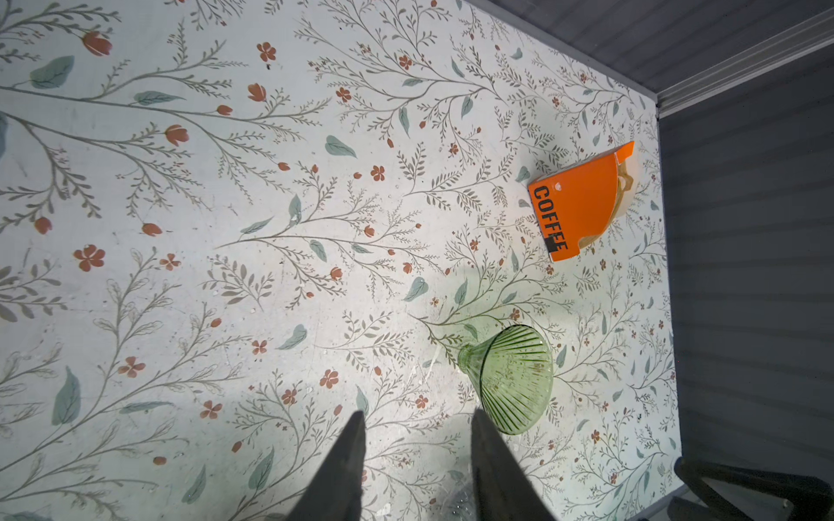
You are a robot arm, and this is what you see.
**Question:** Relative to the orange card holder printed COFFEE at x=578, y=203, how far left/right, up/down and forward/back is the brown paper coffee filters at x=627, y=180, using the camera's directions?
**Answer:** 1.9 inches right / 0.9 inches up / 0.7 inches back

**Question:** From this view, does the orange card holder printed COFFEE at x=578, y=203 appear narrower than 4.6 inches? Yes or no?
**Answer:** yes

